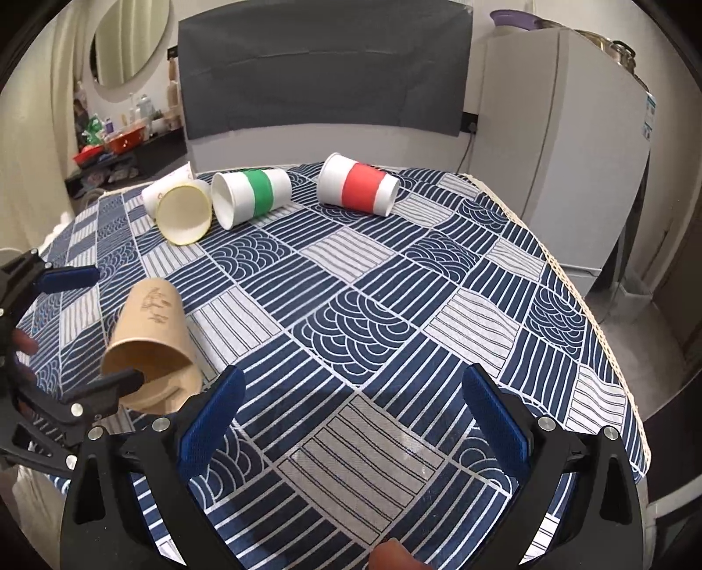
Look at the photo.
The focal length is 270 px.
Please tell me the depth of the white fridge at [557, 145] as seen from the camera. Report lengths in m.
0.439
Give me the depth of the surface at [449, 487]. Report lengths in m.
0.120
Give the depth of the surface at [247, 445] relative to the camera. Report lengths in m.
0.136
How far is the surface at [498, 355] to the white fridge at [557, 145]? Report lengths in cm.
62.0
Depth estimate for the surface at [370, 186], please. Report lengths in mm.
304
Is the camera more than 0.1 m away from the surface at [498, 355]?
yep
